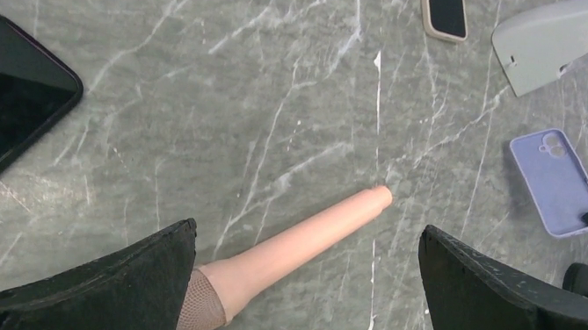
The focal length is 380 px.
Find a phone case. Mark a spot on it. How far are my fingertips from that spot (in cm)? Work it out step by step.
Where the fingertips would meet: pixel (306, 230), depth ~ 14.9 cm
Phone case: pixel (565, 197), depth ~ 49.6 cm
Forward = object depth - fingertip depth = 49.6 - 14.9 = 34.7 cm
Right of the fingertips ~ 32.7 cm
Down from the fingertips ~ -0.3 cm
Total distance = sqrt(forward**2 + right**2 + down**2) = sqrt(34.7**2 + 32.7**2 + (-0.3)**2) = 47.7 cm
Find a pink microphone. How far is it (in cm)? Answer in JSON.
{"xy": [228, 280], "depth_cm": 27.4}
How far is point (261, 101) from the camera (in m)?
0.351
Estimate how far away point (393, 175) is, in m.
0.433
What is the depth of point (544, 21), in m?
0.514
